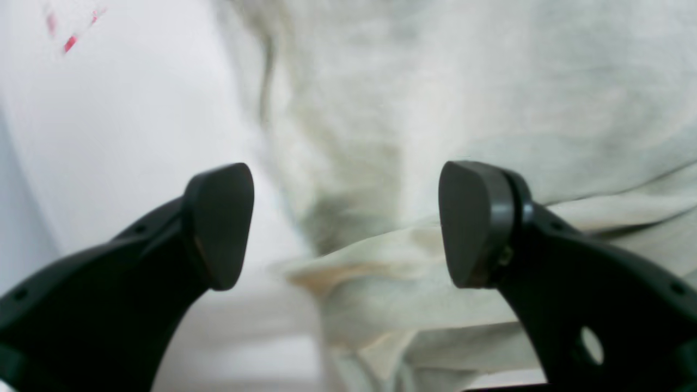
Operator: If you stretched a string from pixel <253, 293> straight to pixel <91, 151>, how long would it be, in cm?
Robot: about 21.3cm
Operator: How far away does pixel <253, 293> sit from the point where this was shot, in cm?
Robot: about 24.9cm
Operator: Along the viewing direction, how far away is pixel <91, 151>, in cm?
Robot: about 28.3cm
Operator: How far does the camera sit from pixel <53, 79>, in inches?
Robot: about 11.0in
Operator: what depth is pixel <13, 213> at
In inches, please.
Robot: about 12.6in
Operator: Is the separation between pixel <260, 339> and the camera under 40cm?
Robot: yep
